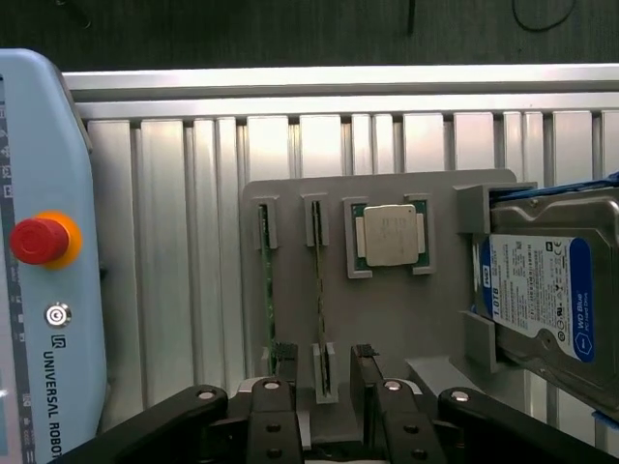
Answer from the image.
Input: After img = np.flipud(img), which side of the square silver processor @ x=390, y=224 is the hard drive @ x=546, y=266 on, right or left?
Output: Right
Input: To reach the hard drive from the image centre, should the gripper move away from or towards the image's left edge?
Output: Away from
